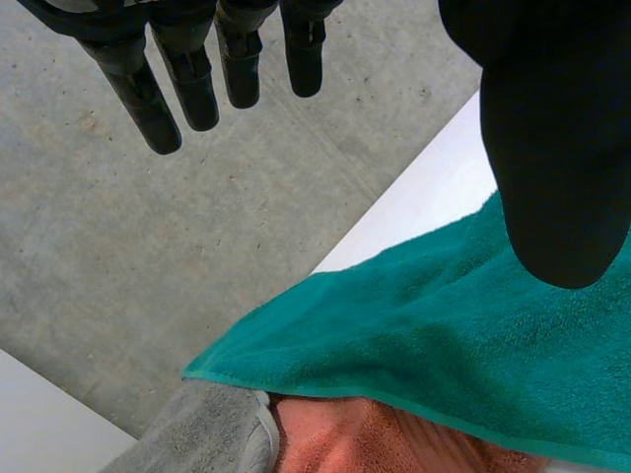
Point (163, 293) — depth?
A: 96.9 cm
B: 153.0 cm
C: 61.4 cm
D: 38.9 cm
C
Does the grey cloth at pixel (207, 434) appear closer to the camera than the orange cloth at pixel (375, 443) in this picture?
A: Yes
B: No
B
Does point (195, 327) fall at a range of less than 49 cm from the camera?
A: No
B: Yes
A
Based on this photo, what's the distance between the grey cloth at pixel (207, 434) and the orange cloth at pixel (375, 443)?
A: 21.9 cm
B: 37.6 cm
C: 12.8 cm
C
Distance of point (264, 427) from camera < 20 cm?
A: Yes
B: No
B
I need the actual distance from point (392, 142) to point (195, 327), not the on-screen one.
A: 68.8 cm
B: 33.0 cm
C: 22.9 cm
D: 47.7 cm
D
Judge whether point (297, 223) lies more than 50 cm away from the camera.
A: No
B: Yes
B
